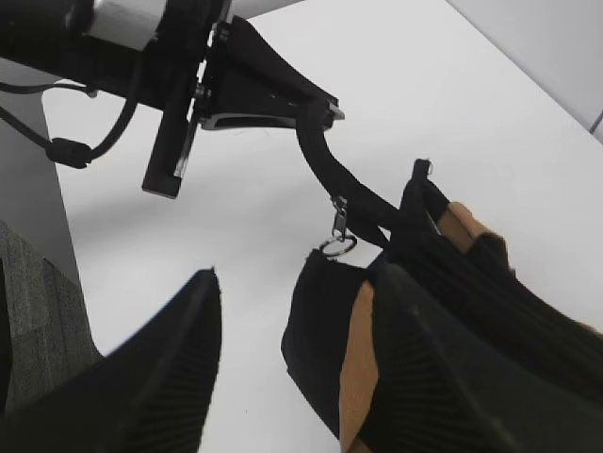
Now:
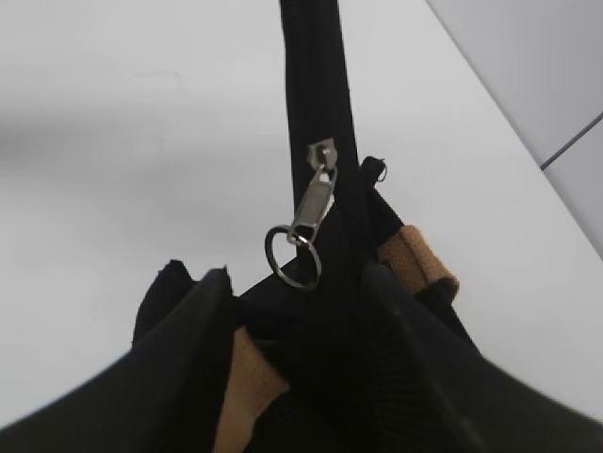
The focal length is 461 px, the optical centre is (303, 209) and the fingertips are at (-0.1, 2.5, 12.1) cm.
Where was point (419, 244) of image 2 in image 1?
[462, 214]
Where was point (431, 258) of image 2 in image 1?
[472, 222]
